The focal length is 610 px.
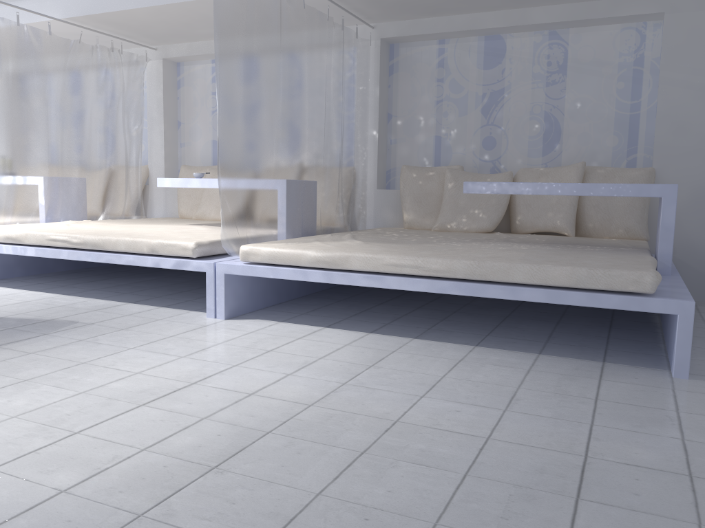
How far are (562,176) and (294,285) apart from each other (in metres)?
2.00

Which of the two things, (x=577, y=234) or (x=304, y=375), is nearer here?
(x=304, y=375)

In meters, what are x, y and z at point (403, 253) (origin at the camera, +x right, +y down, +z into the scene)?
(0.24, -0.05, 2.87)

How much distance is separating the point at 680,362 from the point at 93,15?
4.67 metres

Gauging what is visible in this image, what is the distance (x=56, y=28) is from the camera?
16.9ft

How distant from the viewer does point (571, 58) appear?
14.5ft

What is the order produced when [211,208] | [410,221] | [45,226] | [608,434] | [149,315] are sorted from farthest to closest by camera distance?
[211,208]
[410,221]
[45,226]
[149,315]
[608,434]

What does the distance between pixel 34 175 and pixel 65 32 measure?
1473 millimetres

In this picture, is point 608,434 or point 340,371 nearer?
point 608,434

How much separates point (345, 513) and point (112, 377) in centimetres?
124

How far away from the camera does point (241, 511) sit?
1309 mm

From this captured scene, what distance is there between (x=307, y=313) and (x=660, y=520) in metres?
2.32

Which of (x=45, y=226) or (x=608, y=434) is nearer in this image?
(x=608, y=434)

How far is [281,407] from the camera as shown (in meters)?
1.94

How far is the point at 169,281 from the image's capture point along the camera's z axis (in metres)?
4.46

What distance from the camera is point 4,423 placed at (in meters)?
1.76

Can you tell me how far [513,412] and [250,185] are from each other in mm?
2057

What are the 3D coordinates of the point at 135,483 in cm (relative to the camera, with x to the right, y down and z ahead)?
(-50, 51, 142)

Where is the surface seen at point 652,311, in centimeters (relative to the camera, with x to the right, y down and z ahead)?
(115, 18, 235)

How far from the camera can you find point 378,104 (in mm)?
4866

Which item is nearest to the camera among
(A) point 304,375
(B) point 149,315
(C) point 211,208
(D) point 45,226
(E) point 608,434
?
(E) point 608,434

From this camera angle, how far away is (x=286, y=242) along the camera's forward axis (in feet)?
10.9

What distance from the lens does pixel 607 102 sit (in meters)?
4.35
